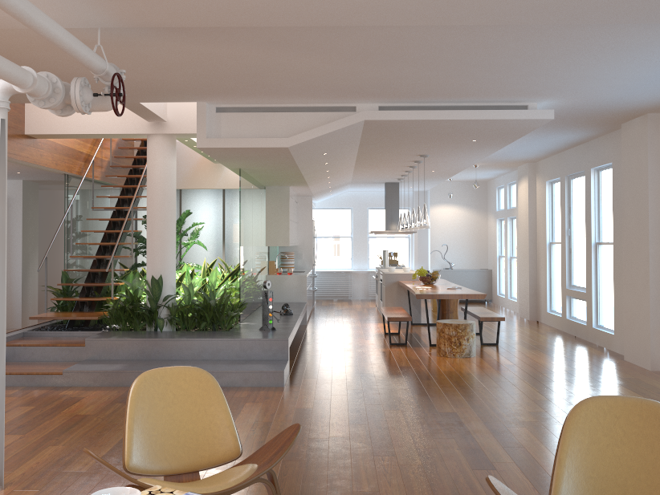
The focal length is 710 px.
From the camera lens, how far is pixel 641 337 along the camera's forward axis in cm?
772

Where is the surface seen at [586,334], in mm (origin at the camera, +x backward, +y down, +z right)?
(-9801, 1193, 3504)

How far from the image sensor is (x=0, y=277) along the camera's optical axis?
4019mm

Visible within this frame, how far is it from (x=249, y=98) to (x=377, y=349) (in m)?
3.85

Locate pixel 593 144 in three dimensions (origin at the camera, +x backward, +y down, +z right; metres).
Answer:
(-9.42, -1.36, 3.49)

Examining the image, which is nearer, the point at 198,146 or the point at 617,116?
the point at 198,146

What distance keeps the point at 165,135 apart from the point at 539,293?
707 centimetres

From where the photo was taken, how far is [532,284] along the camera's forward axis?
12.2m

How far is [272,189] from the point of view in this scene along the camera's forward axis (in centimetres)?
1163

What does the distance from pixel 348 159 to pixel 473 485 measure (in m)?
6.23

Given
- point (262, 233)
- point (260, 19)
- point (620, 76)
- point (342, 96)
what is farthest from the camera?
point (262, 233)

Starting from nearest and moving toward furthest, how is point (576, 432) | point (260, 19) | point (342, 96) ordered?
point (576, 432), point (260, 19), point (342, 96)

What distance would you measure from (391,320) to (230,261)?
405 cm

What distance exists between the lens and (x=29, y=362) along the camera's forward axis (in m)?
7.32

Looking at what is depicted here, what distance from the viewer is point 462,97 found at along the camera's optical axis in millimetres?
6615

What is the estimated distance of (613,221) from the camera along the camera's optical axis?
8.80m

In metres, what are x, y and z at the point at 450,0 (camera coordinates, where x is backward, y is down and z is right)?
(-3.69, -1.29, 0.63)

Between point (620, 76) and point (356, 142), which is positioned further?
point (356, 142)

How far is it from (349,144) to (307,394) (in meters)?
3.08

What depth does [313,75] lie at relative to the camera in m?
5.72

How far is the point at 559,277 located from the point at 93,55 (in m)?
8.89

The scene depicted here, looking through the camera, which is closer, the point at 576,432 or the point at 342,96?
the point at 576,432

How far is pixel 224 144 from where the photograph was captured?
6794mm
